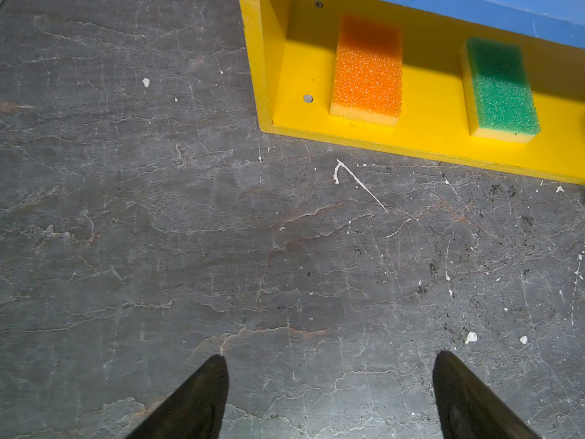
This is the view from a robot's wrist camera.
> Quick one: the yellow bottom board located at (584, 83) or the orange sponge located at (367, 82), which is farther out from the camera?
I'd go with the yellow bottom board.
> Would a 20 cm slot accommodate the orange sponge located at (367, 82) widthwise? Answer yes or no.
yes
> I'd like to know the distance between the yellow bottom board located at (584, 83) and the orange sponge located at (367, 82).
Just about 30.6 cm.
